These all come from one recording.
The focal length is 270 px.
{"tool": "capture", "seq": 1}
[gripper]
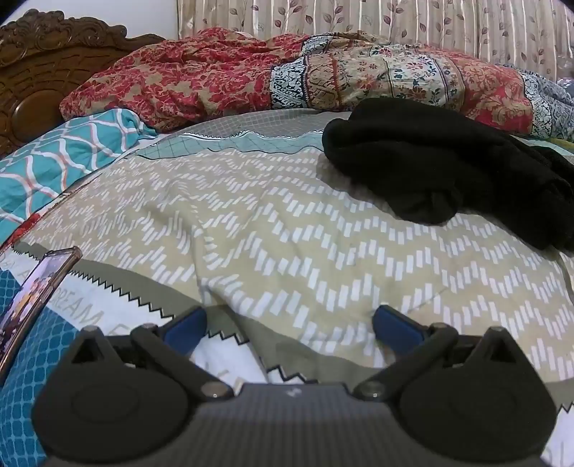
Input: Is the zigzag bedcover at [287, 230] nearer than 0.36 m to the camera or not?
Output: yep
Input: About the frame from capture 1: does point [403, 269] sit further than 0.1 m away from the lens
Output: yep
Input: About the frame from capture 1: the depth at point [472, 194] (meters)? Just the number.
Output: 0.196
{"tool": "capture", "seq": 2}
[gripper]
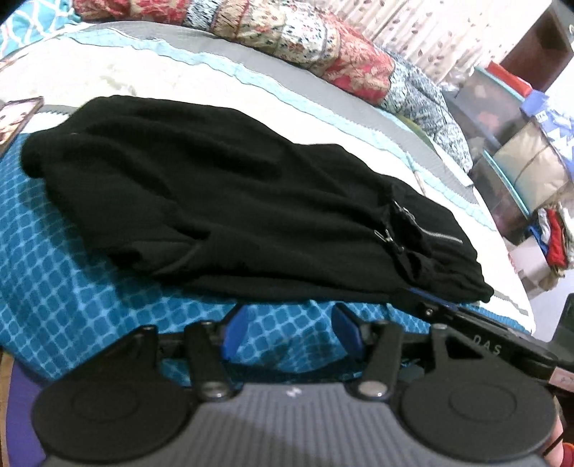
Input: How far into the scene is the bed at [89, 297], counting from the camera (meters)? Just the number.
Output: 0.118
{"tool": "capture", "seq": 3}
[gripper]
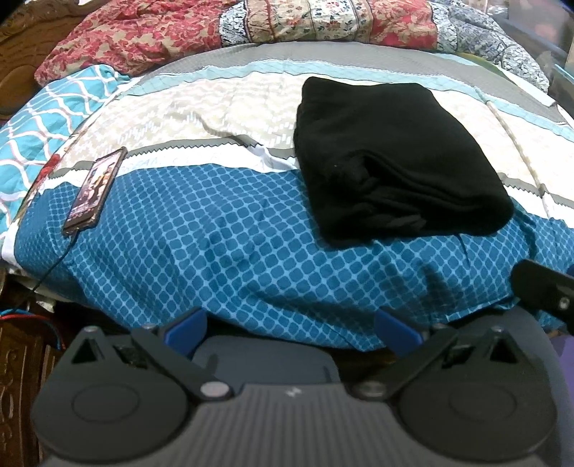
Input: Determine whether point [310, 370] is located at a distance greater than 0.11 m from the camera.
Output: yep
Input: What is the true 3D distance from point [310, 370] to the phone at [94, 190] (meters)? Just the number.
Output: 0.350
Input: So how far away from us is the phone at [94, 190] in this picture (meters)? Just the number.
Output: 0.286
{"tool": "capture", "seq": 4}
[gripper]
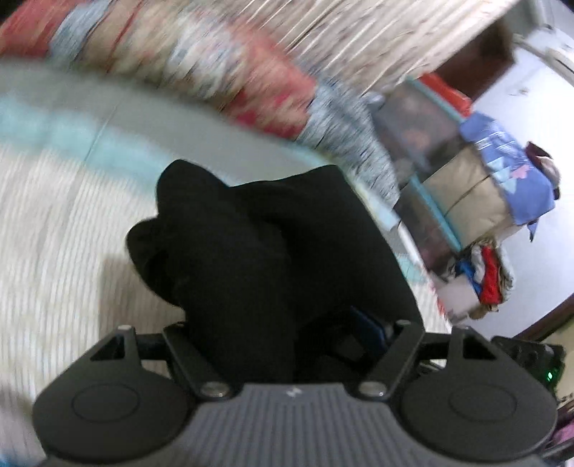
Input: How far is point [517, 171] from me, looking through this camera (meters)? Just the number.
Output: 0.681
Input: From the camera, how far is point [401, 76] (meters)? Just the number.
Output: 1.173
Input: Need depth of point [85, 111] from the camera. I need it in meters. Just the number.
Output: 0.267
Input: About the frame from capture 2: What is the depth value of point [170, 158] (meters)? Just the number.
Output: 0.173
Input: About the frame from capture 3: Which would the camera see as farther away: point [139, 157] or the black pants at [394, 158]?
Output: point [139, 157]
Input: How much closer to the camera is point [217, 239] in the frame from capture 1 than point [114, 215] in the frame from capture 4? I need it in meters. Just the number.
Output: 0.065
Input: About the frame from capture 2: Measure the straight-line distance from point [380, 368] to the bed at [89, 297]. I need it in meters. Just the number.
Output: 0.150
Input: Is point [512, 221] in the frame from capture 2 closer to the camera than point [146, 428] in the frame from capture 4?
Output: nope
